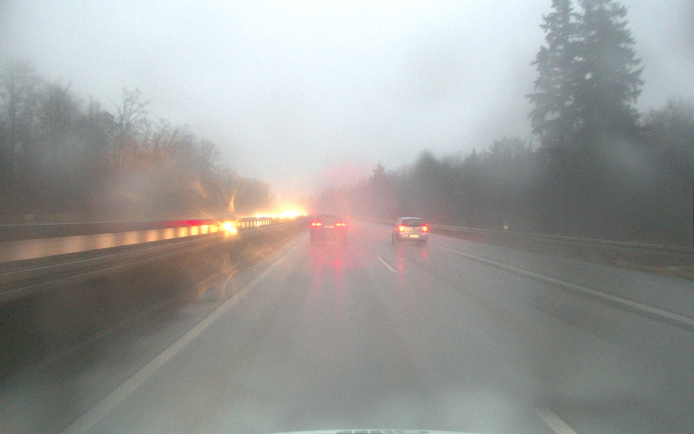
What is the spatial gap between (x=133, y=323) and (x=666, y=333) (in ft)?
23.6

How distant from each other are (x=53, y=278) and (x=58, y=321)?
1758mm

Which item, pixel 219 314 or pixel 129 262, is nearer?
pixel 219 314

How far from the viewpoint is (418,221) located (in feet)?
97.5

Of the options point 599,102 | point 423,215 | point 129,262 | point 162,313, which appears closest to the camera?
point 162,313

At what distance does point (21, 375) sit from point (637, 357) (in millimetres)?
6178

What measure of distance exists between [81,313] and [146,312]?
127 centimetres

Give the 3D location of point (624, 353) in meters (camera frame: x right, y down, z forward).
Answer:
(3.08, 1.51, 6.60)

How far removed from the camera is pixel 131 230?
11.0 metres

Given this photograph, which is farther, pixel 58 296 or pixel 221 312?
pixel 221 312

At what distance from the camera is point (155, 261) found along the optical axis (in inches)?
448

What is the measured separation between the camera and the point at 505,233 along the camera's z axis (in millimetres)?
33581

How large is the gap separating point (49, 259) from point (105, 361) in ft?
9.72

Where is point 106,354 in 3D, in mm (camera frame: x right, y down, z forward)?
(-2828, 1540, 6709)

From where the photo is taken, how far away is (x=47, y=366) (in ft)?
18.3

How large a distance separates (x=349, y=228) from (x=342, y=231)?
0.46 metres

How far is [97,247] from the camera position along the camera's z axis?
9834mm

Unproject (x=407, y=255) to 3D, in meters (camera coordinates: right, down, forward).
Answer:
(2.76, 2.04, 29.63)

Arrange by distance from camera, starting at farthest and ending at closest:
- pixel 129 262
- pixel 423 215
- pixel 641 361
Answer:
1. pixel 423 215
2. pixel 129 262
3. pixel 641 361

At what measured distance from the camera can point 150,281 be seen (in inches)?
378

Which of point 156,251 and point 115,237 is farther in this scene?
point 156,251

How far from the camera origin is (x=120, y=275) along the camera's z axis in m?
11.1

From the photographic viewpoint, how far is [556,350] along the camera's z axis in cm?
676
